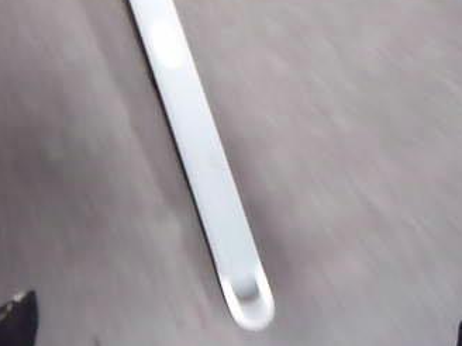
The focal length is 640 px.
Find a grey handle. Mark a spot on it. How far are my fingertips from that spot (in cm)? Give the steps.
Where the fingertips would meet: pixel (259, 337), depth: about 12.3 cm
Grey handle: pixel (241, 277), depth: about 26.8 cm
Forward = object depth - fingertip depth = 26.8 - 12.3 = 14.5 cm
Right of the fingertips: about -0.6 cm
Down from the fingertips: about 1.0 cm
Total distance = sqrt(forward^2 + right^2 + down^2) = sqrt(14.5^2 + (-0.6)^2 + 1.0^2) = 14.5 cm
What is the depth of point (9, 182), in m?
0.267
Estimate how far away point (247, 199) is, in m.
0.290
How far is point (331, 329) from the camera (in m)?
0.279
